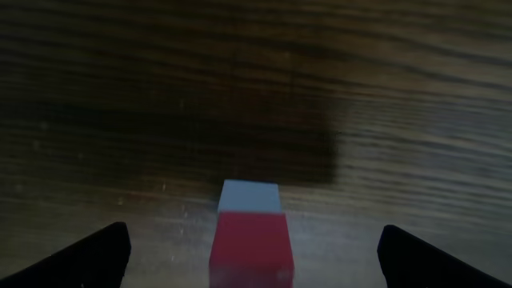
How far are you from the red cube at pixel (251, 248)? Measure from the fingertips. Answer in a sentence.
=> The red cube at pixel (251, 248) sits 0.014 metres from the gripper's fingertips.
